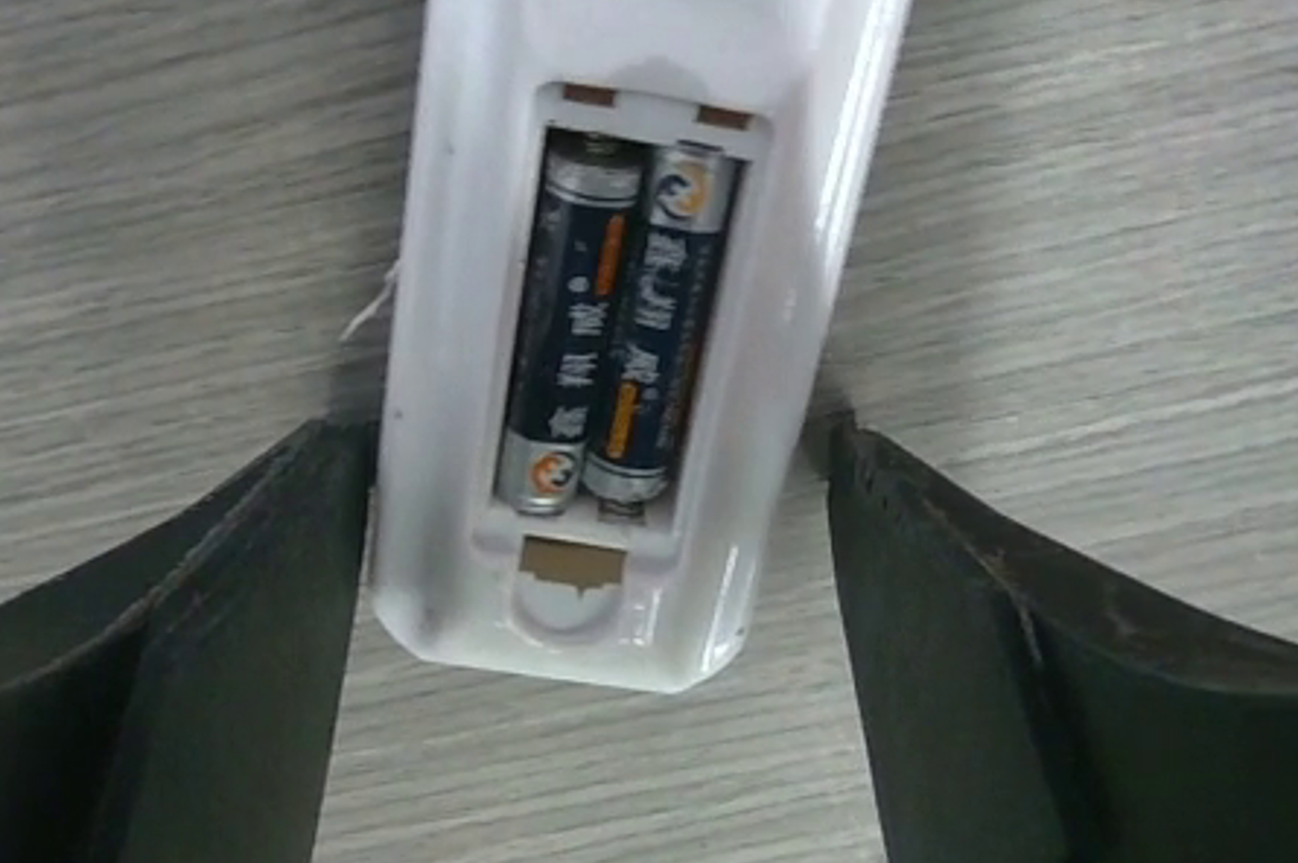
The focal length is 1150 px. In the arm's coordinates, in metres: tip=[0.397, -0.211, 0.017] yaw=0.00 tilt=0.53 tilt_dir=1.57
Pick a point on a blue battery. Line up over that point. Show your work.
Blue battery: pixel (669, 290)
Spot straight below the gripper: (598, 452)
Gap right in the image ≈ 0.007 m
Gap up in the image ≈ 0.029 m
Image right, in the arm's axes = (cos(yaw), sin(yaw)) = (cos(0.00), sin(0.00)) = (1.000, 0.000)
Image up, in the arm's axes = (-sin(yaw), cos(yaw)) = (0.000, 1.000)
Move = gap right × image right + gap up × image up = 0.007 × (1.000, 0.000) + 0.029 × (0.000, 1.000) = (0.007, 0.029) m
New position = tip + move = (0.397, -0.211) + (0.007, 0.029) = (0.404, -0.182) m
Distance to move = √(0.007² + 0.029²) = 0.030 m
Lined up before moving (within 0.02 m)? 0.030 ≥ 0.02, so no
